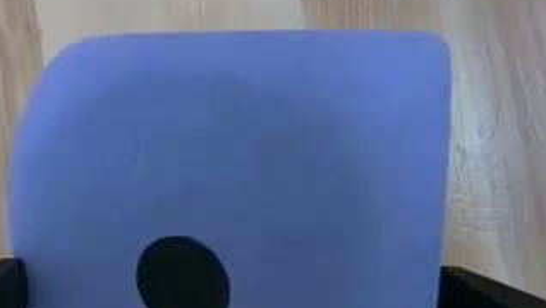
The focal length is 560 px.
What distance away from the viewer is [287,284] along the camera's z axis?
9.3 centimetres

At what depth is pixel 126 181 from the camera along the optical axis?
9.5cm

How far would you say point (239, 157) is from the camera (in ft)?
0.30

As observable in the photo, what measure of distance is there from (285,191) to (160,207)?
0.071 feet

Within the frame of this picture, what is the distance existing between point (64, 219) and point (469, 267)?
12.5 cm

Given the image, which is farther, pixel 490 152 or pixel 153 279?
pixel 490 152

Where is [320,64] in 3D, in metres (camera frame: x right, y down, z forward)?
(0.007, -0.014, 0.090)

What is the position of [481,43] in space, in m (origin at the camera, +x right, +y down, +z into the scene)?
(0.060, -0.032, 0.178)

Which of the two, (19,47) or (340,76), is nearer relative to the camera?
(340,76)

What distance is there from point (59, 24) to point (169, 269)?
0.397 ft

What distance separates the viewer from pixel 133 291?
9.6 cm

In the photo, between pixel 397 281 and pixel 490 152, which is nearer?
pixel 397 281

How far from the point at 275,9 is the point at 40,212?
0.11 meters

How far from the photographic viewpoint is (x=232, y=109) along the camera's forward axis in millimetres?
91

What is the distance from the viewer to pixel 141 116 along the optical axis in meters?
0.09

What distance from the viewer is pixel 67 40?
7.16 inches

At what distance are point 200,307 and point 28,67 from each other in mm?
125

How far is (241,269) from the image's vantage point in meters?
0.09

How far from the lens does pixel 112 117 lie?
3.71 inches

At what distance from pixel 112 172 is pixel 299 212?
0.108 ft

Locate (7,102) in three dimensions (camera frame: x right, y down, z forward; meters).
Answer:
(-0.091, -0.018, 0.182)
